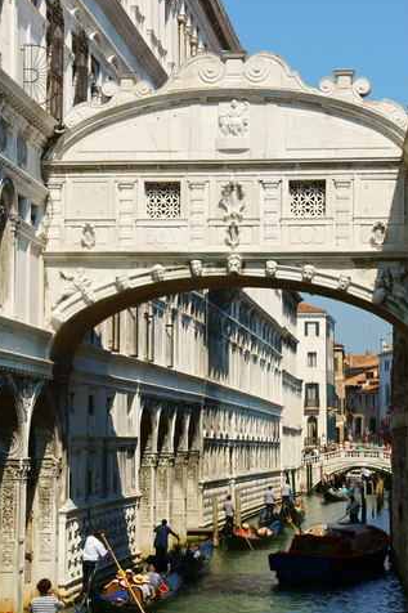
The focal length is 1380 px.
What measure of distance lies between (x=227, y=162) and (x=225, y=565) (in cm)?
1292

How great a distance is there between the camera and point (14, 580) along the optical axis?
66.7 ft

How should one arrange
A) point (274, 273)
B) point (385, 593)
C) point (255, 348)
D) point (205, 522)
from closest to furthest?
point (274, 273) → point (385, 593) → point (205, 522) → point (255, 348)

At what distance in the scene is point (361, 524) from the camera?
3083 cm

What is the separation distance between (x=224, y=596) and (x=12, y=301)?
8.33 metres

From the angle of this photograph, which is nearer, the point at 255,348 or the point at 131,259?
the point at 131,259

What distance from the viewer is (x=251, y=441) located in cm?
5027

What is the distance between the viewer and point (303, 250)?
21.1 meters

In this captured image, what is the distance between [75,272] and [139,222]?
1276 millimetres

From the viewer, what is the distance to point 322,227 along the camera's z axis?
2118 centimetres

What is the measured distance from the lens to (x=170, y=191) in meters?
21.5

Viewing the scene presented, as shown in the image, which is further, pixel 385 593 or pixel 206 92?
pixel 385 593

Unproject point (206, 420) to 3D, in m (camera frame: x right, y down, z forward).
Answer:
(0.07, 3.17, 38.55)

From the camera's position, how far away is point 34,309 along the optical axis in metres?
21.1

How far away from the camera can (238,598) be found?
2551 centimetres

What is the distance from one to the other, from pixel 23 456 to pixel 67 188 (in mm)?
4238

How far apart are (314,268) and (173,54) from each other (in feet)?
52.7

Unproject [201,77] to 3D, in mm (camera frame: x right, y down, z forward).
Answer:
(-40, -3549, 21398)

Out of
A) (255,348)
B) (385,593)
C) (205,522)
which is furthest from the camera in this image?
(255,348)

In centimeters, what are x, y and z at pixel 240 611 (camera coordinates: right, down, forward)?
(62, 523, 2385)

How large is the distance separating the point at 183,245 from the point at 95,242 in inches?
54.1

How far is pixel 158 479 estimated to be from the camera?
3250cm

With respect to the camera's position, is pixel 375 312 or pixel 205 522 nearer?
pixel 375 312
